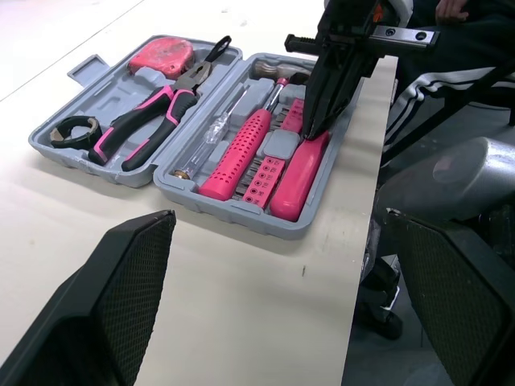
toward the smooth pink handle at 288,200, the camera-relative depth direction for the tool case at 113,92: closer
Left/right direction to push the tool case at 113,92 to the smooth pink handle at 288,200: right.
The screwdriver at 190,161, compared to the smooth pink handle at 288,200, appears on the left side in the image.
The vertical direction in the picture that takes the tool case at 113,92 to the smooth pink handle at 288,200 is down.
In image terms, the vertical direction the screwdriver at 190,161 must move to reach the tool case at 113,92 is up.
